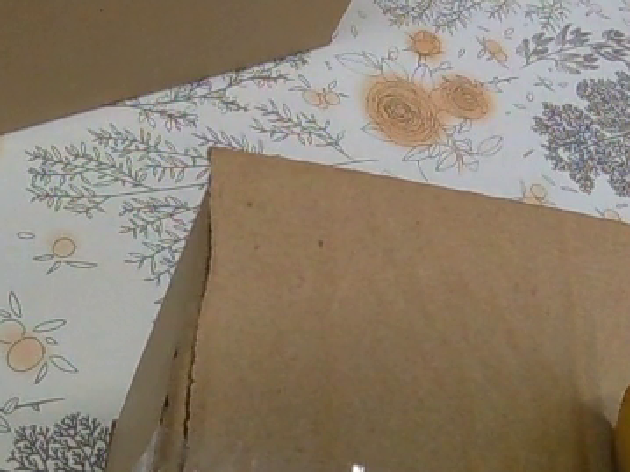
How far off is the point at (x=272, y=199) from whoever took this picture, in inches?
3.6 inches.
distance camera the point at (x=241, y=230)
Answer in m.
0.088 metres.
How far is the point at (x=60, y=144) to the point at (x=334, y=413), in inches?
8.9 inches.
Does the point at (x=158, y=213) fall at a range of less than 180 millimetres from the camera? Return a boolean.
False
